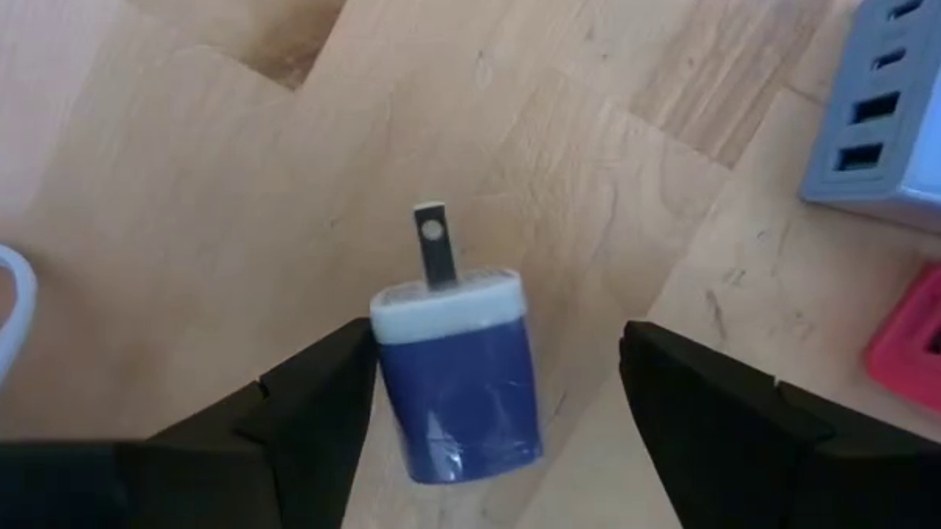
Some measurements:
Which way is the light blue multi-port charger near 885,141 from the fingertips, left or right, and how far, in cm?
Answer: Right: 7.0 centimeters
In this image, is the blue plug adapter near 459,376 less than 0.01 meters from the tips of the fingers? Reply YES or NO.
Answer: NO
